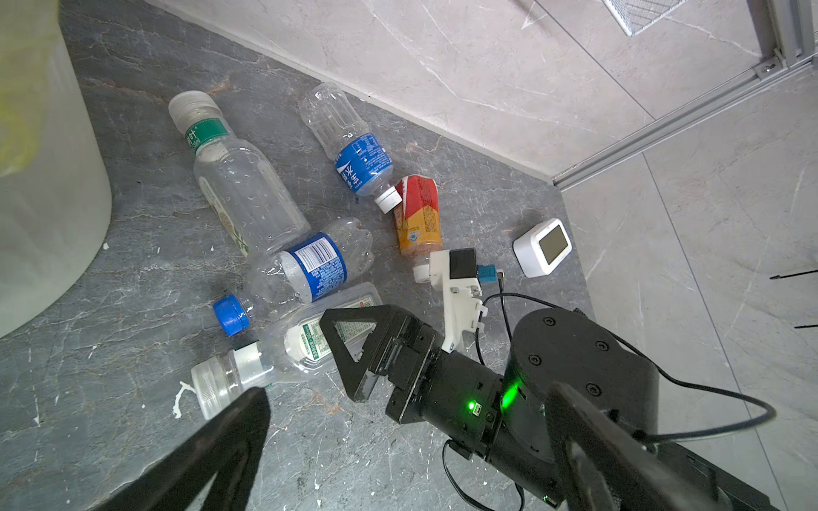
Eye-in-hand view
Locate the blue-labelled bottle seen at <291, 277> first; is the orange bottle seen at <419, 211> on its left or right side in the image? right
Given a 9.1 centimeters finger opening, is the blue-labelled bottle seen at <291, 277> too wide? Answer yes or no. no
